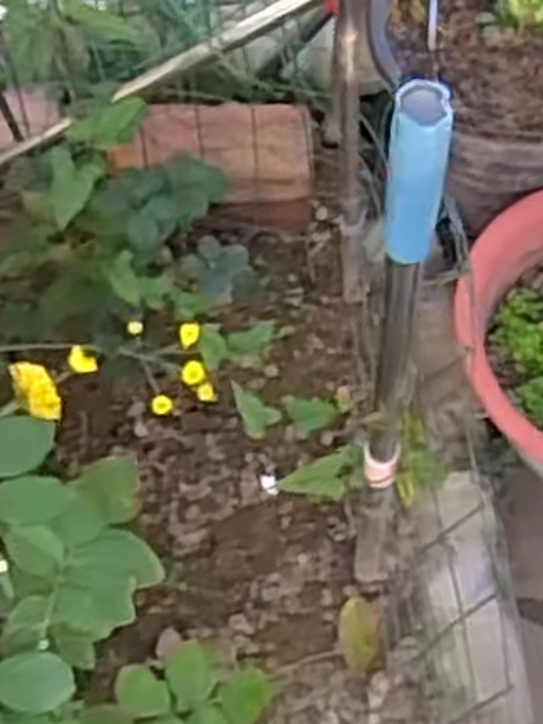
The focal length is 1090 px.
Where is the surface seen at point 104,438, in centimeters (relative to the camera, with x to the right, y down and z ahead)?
(-18.4, 8.0, 129.6)

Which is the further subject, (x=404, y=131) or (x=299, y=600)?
(x=299, y=600)

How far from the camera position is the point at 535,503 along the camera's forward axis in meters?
1.345

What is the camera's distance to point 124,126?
1.076 metres

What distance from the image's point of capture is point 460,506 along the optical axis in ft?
3.956

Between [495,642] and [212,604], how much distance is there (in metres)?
0.291

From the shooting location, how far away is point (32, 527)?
0.657m

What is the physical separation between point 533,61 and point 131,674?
771mm

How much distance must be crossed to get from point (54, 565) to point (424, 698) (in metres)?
0.576

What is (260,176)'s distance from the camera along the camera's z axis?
4.230ft

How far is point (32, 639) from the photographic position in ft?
2.173

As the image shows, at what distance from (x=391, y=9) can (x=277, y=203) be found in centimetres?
27.7

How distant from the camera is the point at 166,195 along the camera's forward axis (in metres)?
1.131

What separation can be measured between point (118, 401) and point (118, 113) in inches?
14.52

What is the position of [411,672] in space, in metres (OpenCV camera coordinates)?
(0.141, 0.301, 1.136)

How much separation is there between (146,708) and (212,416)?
0.425 m

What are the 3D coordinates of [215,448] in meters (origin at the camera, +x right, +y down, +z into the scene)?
(-0.060, 0.092, 1.267)

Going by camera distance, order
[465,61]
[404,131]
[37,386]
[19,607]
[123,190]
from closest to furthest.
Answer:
[404,131]
[19,607]
[37,386]
[123,190]
[465,61]

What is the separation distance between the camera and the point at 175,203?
3.717 feet

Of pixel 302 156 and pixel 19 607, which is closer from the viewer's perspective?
pixel 19 607

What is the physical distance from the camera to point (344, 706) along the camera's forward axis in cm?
113.4

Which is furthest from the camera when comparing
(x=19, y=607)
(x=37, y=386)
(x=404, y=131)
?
(x=37, y=386)
